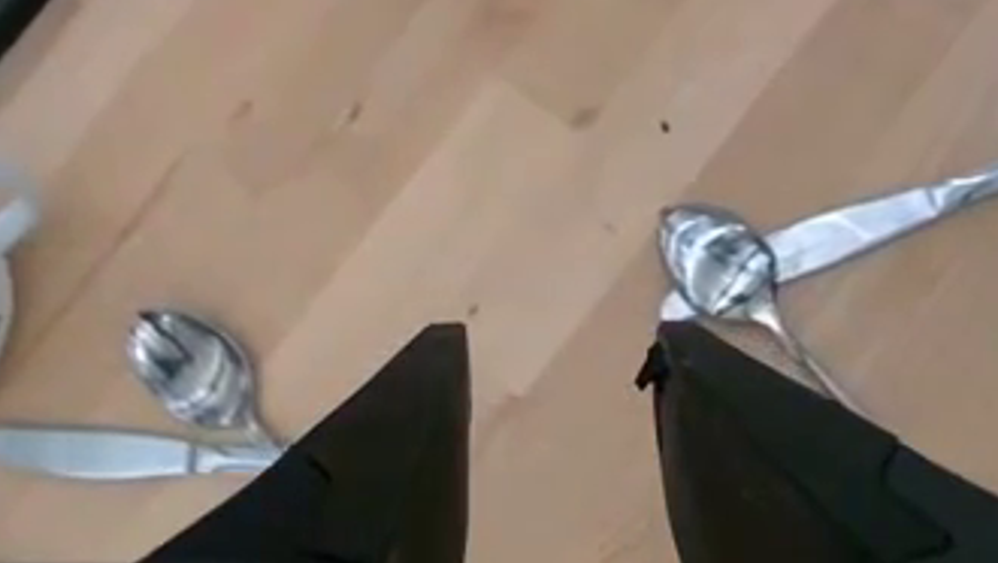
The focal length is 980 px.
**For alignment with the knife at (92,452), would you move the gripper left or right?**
left

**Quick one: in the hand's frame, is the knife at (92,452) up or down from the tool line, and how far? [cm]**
18.2 cm down

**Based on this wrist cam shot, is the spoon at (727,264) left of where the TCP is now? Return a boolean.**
false

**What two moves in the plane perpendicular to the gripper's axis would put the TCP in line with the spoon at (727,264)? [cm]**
9.0 cm right, 9.3 cm down

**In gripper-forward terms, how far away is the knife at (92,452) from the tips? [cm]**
25.1 cm

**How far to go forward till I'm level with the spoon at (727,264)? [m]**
0.244 m

